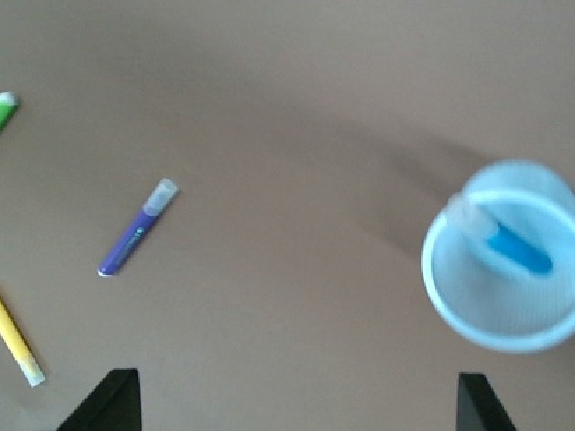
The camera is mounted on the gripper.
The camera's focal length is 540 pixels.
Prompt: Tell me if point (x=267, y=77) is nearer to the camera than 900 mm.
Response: Yes.

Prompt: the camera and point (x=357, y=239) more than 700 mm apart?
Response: No.

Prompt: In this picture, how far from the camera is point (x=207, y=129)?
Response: 452 mm.

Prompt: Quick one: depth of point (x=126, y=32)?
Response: 464 mm.

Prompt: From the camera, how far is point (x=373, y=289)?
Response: 423 mm.

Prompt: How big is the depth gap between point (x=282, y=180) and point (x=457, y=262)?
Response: 94 mm.

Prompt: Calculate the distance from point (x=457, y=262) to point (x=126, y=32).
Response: 332 mm.

